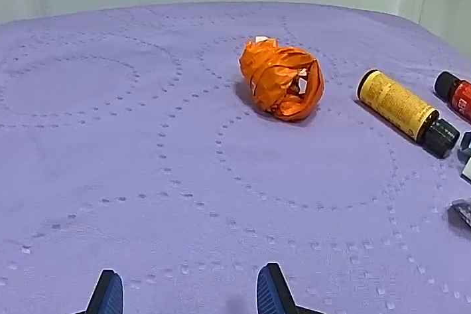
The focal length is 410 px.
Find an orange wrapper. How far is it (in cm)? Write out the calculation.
Pixel: (273, 68)
Edges: (239, 62), (320, 97)
Apparent span = √((320 − 239)² + (97 − 62)²) = 88 px
Physical span ≈ 5.3 cm
Distance = focal length × physical span ÷ apparent span = 410 × 5.3 ÷ 88 = 24.7 cm
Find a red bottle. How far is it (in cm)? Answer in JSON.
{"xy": [461, 94], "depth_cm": 24.5}
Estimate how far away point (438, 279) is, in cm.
15.5
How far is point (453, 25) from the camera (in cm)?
63.2
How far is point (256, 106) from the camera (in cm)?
25.2
